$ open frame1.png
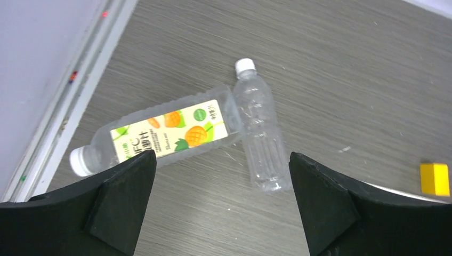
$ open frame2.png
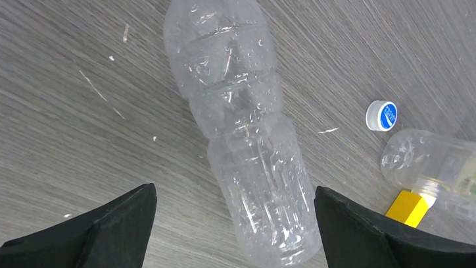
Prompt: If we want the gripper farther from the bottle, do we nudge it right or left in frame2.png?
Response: left

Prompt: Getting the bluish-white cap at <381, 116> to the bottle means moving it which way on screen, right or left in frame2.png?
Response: right

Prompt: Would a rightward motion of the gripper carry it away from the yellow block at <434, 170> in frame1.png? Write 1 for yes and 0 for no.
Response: 0

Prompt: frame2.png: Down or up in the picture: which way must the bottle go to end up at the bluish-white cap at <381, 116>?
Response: up

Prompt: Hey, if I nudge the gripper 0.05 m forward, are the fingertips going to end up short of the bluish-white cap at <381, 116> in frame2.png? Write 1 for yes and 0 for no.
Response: 1

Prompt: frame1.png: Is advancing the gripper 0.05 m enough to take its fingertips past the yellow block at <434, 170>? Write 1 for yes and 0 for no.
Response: 0

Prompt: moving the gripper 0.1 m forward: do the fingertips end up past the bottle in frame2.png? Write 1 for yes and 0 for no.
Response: 1

